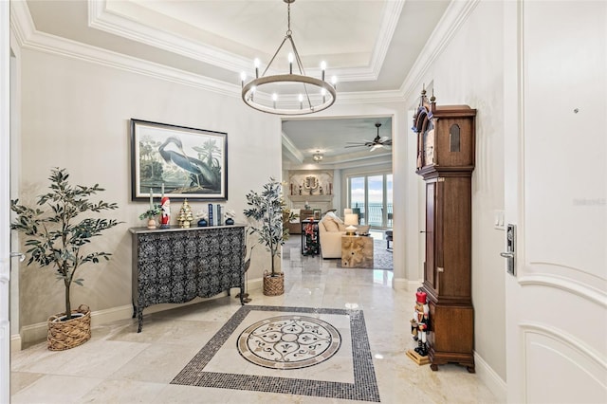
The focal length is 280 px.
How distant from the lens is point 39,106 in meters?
2.55

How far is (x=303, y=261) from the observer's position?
18.9 feet

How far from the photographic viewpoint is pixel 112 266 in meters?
2.91

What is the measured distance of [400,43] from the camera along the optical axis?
2.78 metres

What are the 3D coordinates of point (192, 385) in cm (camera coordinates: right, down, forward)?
(-77, 127, 190)

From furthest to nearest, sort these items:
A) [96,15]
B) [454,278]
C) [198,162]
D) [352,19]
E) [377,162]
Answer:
[377,162]
[198,162]
[352,19]
[96,15]
[454,278]

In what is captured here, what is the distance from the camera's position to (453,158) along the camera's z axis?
79.7 inches

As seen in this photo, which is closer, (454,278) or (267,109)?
(454,278)

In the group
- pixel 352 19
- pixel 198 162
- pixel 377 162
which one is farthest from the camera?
pixel 377 162

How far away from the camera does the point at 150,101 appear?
314 centimetres

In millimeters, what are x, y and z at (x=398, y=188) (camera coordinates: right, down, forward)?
(1390, -201, 4012)

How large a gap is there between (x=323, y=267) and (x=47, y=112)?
436 centimetres

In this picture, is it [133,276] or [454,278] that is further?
[133,276]

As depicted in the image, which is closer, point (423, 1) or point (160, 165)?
point (423, 1)

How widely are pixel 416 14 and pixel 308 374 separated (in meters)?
3.03

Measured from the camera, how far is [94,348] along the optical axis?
2.38m

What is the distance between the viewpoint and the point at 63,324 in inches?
92.7

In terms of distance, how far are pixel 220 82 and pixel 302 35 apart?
1199 mm

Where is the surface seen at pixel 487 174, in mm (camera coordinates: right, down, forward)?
(1249, -189, 1862)

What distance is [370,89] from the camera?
12.8 ft

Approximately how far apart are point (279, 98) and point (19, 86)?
2.77 meters

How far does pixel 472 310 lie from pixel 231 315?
92.8 inches

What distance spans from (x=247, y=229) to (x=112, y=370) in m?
2.13
